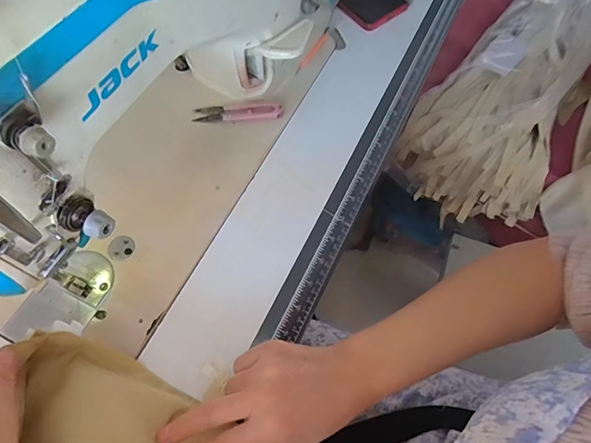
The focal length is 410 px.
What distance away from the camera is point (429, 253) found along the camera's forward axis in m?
1.110

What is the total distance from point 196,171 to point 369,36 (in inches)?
10.97

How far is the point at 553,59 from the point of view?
0.696 meters

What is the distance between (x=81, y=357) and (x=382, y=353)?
0.796 ft

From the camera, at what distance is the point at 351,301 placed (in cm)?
108.3

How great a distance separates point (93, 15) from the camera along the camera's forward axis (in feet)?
0.745

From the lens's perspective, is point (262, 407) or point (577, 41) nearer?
point (262, 407)

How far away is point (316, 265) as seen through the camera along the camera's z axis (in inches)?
15.19

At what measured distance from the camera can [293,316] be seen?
366 millimetres

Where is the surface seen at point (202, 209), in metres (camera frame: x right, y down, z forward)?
(-0.094, -0.012, 0.412)

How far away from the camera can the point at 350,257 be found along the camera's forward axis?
1.111m

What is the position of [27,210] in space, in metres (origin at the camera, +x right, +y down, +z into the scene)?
(-0.159, -0.007, 0.240)

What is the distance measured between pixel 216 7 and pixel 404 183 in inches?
21.51

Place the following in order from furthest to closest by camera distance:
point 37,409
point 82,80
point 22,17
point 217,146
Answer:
point 217,146, point 37,409, point 82,80, point 22,17

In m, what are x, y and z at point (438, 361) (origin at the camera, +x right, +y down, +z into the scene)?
(0.112, 0.109, 0.317)

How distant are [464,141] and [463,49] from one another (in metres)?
0.198

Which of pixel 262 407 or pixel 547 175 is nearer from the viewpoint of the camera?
pixel 262 407

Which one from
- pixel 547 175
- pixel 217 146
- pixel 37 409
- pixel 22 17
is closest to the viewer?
pixel 22 17

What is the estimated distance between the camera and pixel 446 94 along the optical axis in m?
0.663

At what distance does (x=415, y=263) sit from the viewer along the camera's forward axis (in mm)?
1099

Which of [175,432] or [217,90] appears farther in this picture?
[217,90]

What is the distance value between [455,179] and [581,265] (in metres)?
0.413
